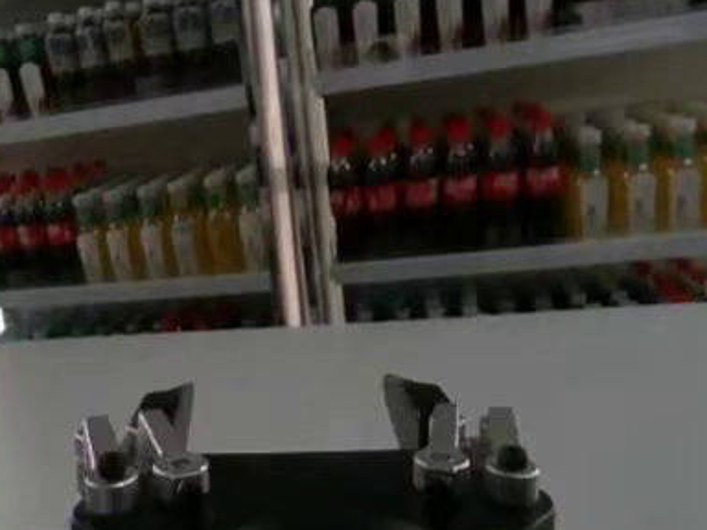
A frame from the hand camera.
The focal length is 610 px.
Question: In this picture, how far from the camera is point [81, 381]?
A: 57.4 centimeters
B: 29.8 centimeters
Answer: A

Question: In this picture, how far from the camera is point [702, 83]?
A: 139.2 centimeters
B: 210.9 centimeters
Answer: A

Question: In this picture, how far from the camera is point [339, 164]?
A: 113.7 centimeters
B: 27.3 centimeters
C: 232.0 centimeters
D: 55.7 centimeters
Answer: A

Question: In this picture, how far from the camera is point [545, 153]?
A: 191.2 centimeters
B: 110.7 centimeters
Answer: B

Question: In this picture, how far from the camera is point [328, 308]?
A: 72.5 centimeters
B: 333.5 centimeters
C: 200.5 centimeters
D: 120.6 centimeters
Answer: D

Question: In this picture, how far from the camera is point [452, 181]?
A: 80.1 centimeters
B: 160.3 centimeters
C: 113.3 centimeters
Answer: C

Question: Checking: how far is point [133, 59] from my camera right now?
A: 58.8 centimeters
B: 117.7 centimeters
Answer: B

